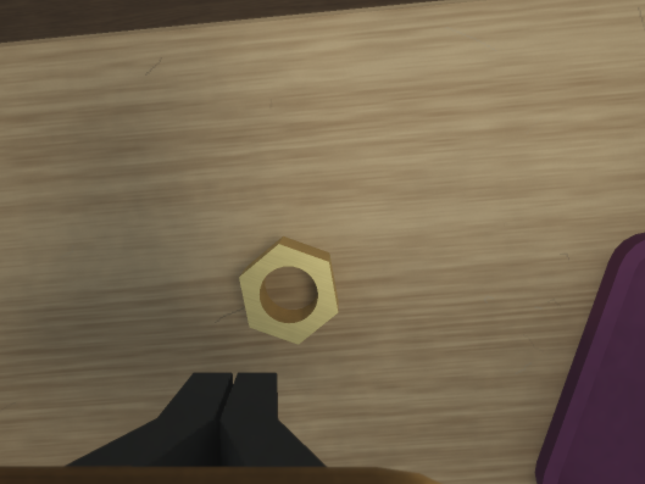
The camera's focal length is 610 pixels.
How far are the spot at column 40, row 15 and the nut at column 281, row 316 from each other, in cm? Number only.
77.8
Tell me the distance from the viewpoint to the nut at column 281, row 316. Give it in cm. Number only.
26.9
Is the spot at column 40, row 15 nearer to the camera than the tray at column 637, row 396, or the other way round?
tray at column 637, row 396
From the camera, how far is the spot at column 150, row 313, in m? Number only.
0.284
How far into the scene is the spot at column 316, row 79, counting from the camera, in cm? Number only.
26.3
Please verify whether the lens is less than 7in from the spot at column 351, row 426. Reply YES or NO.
NO
